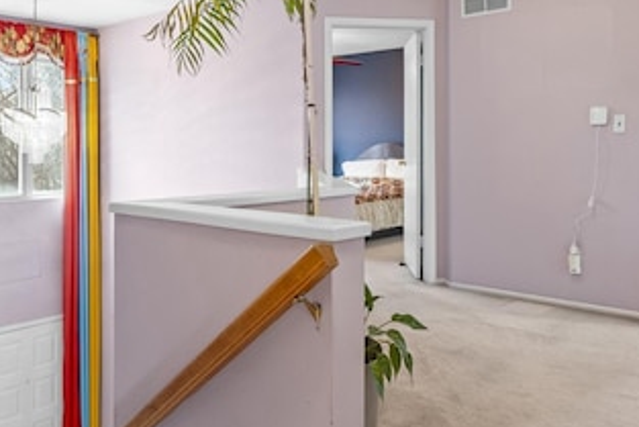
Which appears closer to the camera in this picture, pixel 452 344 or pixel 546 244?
pixel 452 344

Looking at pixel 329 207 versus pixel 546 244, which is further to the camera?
pixel 546 244

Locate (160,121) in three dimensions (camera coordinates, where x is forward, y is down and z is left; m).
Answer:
(6.35, -0.75, 1.32)

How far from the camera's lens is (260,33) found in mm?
5373

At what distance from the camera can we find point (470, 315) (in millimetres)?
4374

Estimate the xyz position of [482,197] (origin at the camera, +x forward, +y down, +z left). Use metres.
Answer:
(4.99, -0.10, -1.08)

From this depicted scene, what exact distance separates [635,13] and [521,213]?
131cm

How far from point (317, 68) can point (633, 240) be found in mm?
2264

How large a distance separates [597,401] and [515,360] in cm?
63

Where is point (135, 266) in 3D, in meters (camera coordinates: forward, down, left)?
(2.39, 0.17, 0.59)

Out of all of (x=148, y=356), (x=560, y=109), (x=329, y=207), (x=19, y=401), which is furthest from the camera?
(x=19, y=401)

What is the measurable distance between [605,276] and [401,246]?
12.1 feet

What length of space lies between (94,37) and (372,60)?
180 inches

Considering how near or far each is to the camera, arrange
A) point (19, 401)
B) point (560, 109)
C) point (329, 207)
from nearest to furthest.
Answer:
point (329, 207) < point (560, 109) < point (19, 401)

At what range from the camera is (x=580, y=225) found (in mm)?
4504

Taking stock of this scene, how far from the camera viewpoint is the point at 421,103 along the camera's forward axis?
525 cm

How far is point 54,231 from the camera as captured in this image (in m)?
6.75

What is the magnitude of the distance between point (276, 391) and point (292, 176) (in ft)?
11.9

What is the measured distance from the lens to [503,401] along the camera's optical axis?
2.90m

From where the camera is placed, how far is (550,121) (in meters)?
4.65

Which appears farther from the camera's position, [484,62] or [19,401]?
[19,401]

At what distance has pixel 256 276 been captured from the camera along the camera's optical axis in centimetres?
186

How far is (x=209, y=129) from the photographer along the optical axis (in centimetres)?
585
